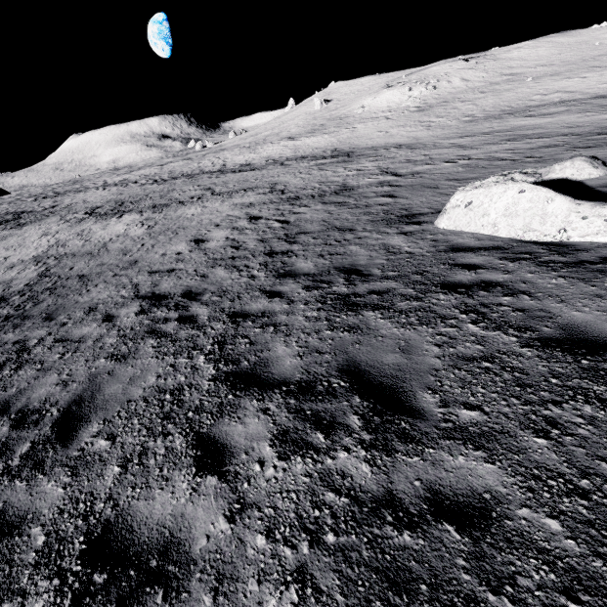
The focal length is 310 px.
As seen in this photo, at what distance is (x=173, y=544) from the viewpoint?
8.25 ft

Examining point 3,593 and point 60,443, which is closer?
point 3,593

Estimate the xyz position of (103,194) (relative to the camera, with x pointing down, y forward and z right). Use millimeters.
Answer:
(-13937, 39674, -25481)

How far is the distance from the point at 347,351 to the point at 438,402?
4.74 feet

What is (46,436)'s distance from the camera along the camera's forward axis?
4.04 metres

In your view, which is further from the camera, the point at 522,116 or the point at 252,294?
the point at 522,116

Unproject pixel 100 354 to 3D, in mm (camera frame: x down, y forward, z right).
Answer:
(957, 5902, -3836)

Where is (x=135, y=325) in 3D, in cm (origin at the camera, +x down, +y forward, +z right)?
(47, 688, -370)

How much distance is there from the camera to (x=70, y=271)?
12.8 metres

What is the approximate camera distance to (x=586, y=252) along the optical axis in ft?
19.5

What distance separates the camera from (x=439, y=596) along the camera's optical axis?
6.33 ft

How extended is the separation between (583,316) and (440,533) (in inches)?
145

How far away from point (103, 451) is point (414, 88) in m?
59.5

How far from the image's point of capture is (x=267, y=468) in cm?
299

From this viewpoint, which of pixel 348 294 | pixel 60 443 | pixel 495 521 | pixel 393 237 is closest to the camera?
pixel 495 521

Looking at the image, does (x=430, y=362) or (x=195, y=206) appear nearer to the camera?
(x=430, y=362)

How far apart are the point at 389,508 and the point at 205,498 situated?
5.27ft

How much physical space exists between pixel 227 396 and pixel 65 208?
39244mm

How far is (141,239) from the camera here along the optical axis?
15.3 m

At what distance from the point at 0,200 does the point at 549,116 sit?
96.1m

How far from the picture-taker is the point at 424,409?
3271mm

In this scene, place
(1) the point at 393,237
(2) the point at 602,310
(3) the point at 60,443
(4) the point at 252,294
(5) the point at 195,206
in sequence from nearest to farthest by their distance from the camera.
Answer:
(3) the point at 60,443 < (2) the point at 602,310 < (4) the point at 252,294 < (1) the point at 393,237 < (5) the point at 195,206

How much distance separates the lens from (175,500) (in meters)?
2.87
